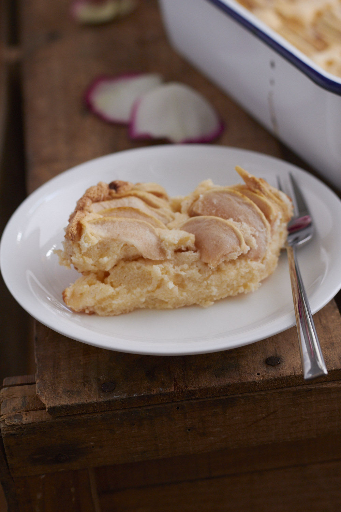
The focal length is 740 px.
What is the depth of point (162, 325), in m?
0.41
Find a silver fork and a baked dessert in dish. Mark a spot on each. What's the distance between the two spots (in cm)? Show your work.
Silver fork: at (298, 288), depth ~ 40.9 cm
Baked dessert in dish: at (171, 244), depth ~ 41.5 cm
Gap across the image ~ 7.4 cm
Depth gap = 41.5 - 40.9 = 0.6 cm
Distance = sqrt(gap across the image**2 + depth gap**2) = sqrt(7.4**2 + 0.6**2) = 7.4 cm
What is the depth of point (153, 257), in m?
0.41
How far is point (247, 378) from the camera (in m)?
0.41
